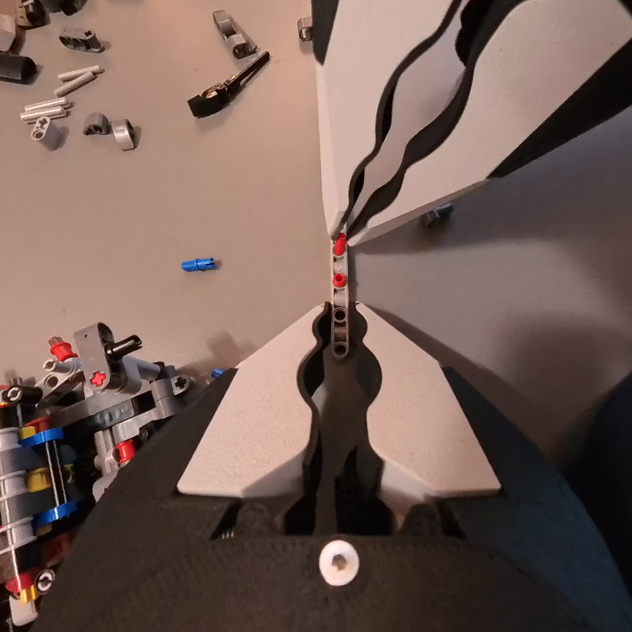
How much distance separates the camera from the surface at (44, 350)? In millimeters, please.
165
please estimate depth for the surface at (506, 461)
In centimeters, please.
6.3
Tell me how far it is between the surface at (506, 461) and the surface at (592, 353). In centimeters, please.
11.6
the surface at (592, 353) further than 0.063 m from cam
yes
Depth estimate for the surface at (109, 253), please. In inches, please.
7.0
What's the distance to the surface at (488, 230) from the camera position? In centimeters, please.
16.1
